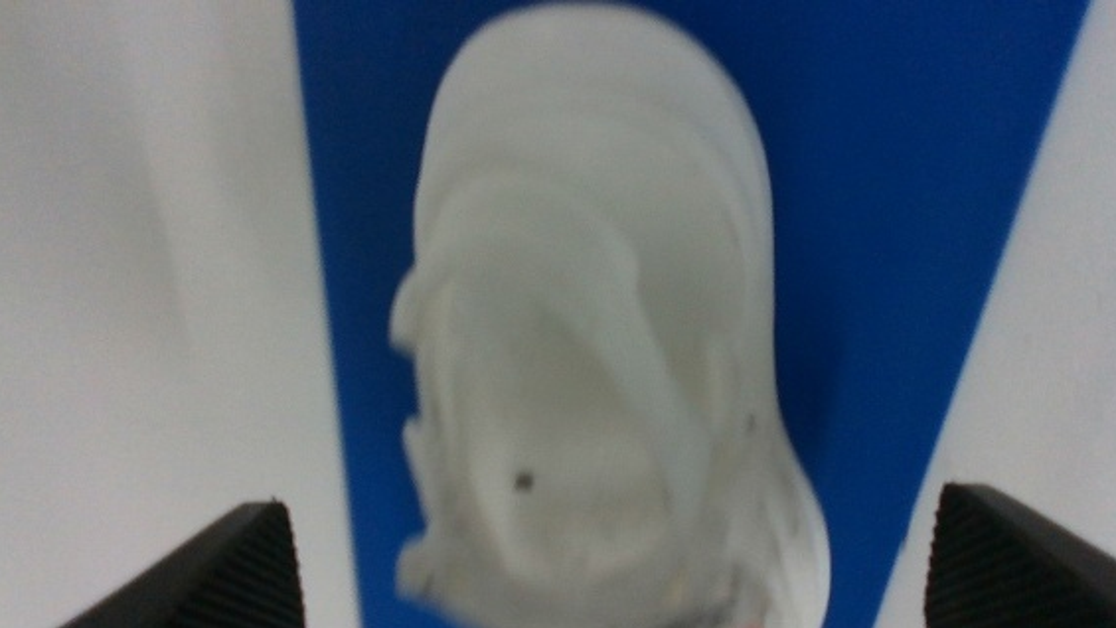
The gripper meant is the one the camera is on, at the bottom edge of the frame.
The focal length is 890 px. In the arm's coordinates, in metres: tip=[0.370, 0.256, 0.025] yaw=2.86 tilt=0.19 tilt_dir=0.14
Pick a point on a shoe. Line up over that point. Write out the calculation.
Shoe: at (603, 376)
Going straight down, the gripper lands at: (635, 546)
Gap right in the picture ≈ -0.006 m
Gap up in the picture ≈ 0.024 m
Picture right, in the arm's axes = (cos(yaw), sin(yaw)) = (cos(2.86), sin(2.86)) = (-0.961, 0.278)
Picture up, in the arm's axes = (-sin(yaw), cos(yaw)) = (-0.278, -0.961)
Move = gap right * picture right + gap up * picture up = -0.006 * (-0.961, 0.278) + 0.024 * (-0.278, -0.961) = (-0.001, -0.025) m
Target = tip + move = (0.370, 0.256) + (-0.001, -0.025) = (0.369, 0.231) m
Distance to move = sqrt((-0.001)^2 + (-0.025)^2) = 0.025 m
Already lined up (within 0.02 m)? 0.025 >= 0.02, so no
